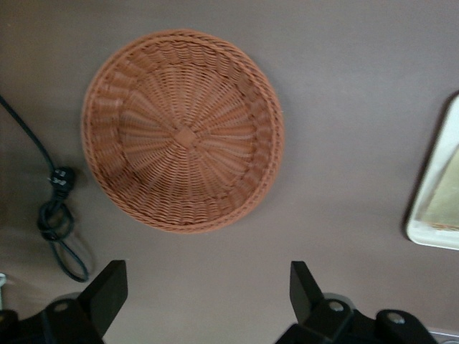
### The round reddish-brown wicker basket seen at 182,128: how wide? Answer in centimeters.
about 28.7 centimeters

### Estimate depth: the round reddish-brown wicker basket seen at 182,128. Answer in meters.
about 0.434 meters

